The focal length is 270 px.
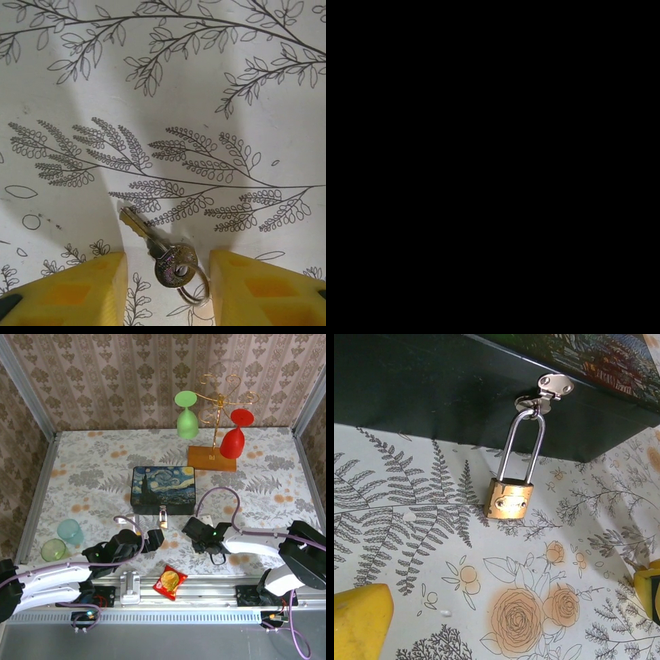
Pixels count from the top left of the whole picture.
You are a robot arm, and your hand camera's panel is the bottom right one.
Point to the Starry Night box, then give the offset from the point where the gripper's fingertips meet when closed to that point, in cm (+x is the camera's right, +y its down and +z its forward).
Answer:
(400, 388), offset (-5.7, -8.8, 4.1)

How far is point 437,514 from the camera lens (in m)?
0.17

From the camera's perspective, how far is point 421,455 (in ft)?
0.57

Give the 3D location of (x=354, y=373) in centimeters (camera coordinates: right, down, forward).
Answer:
(-6.4, -5.5, 12.3)

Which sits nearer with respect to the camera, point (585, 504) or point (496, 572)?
point (496, 572)

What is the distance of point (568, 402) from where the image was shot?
0.16 m

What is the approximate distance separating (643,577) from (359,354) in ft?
0.78

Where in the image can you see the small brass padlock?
[510,499]

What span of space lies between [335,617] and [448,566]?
87mm

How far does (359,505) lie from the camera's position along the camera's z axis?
14.6cm

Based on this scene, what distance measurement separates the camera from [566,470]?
23.8 cm

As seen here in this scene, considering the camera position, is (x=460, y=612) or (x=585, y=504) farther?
(x=585, y=504)

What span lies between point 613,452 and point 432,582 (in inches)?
9.39

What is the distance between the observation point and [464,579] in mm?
159

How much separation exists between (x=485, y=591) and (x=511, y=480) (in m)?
0.07

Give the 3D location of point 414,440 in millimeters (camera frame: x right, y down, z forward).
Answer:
(-53, -37, 175)

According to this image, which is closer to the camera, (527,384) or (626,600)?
(527,384)

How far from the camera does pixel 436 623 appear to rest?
5.67 inches

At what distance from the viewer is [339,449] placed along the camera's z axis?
5.96 inches
